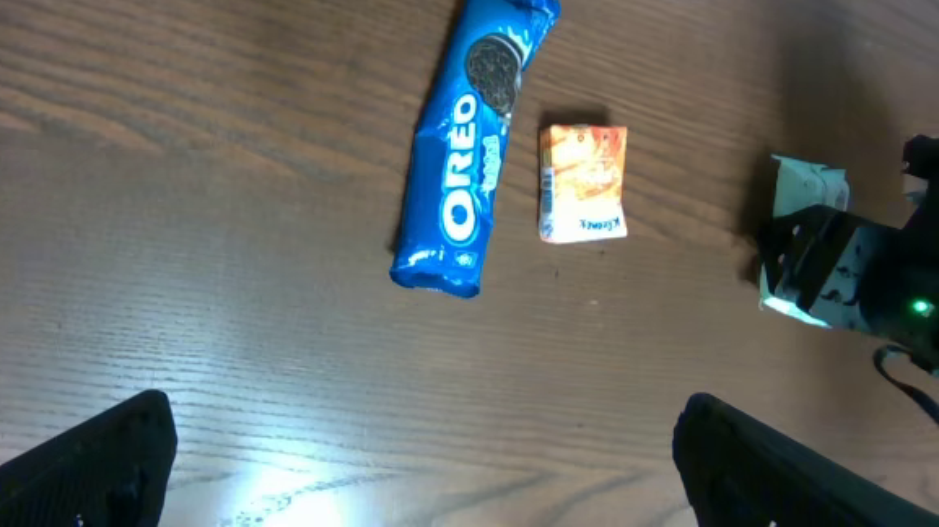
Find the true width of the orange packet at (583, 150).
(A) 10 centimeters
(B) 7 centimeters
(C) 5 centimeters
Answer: (C)
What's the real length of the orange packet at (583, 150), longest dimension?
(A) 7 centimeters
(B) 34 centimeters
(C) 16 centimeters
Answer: (A)
